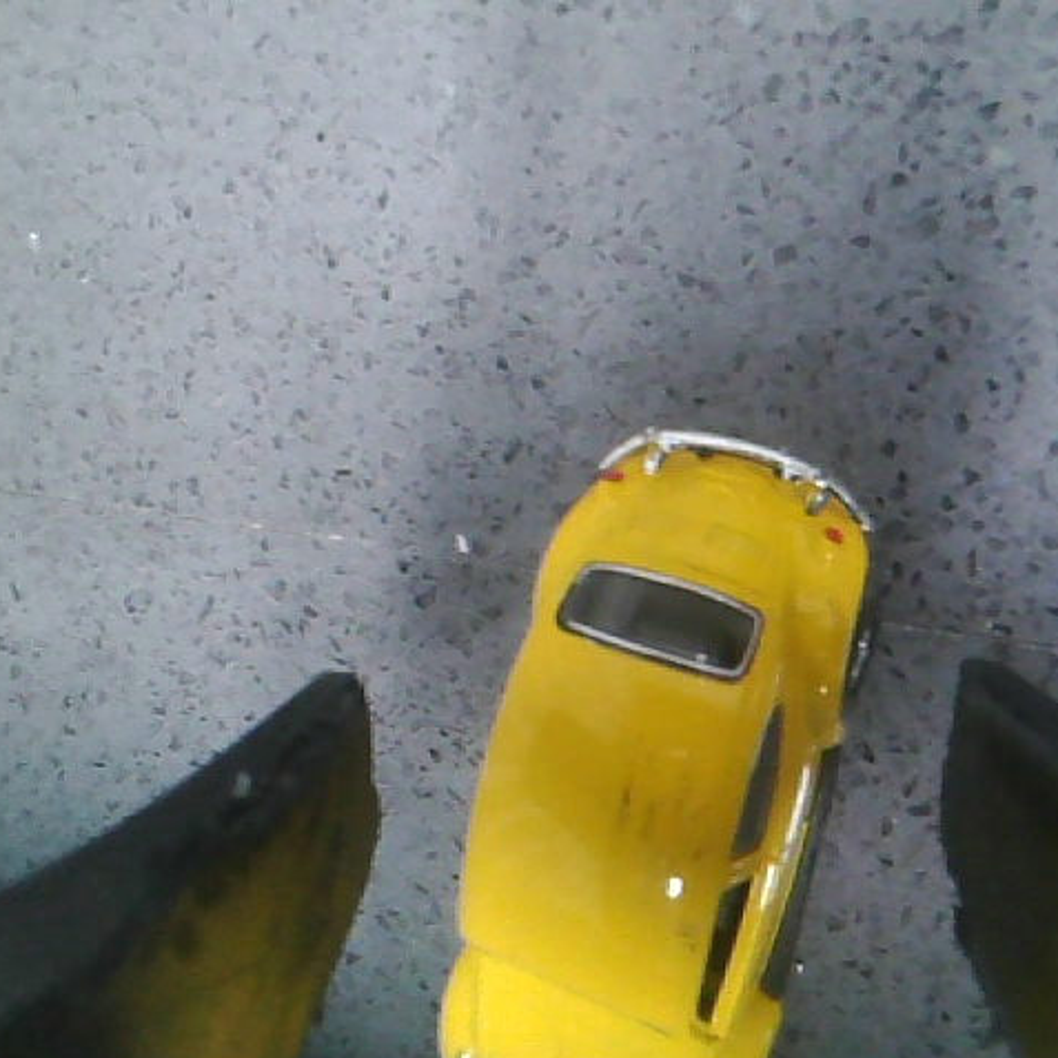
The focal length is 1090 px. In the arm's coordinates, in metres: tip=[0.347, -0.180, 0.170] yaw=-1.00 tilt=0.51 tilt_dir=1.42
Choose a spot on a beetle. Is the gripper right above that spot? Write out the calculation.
Beetle: pixel (659, 777)
Going straight down, the gripper lands at: (677, 773)
Gap right in the image ≈ -0.003 m
Gap up in the image ≈ -0.001 m
Image right, in the arm's axes = (cos(yaw), sin(yaw)) = (cos(-1.00), sin(-1.00)) = (0.540, -0.841)
Image up, in the arm's axes = (-sin(yaw), cos(yaw)) = (0.841, 0.540)
Move = gap right × image right + gap up × image up = -0.003 × (0.540, -0.841) + (-0.001) × (0.841, 0.540) = (-0.002, 0.002) m
Target = tip + move = (0.347, -0.180) + (-0.002, 0.002) = (0.345, -0.178) m
Distance to move = √((-0.002)² + 0.002²) = 0.003 m
Lined up (within 0.02 m)? 0.003 < 0.02, so yes
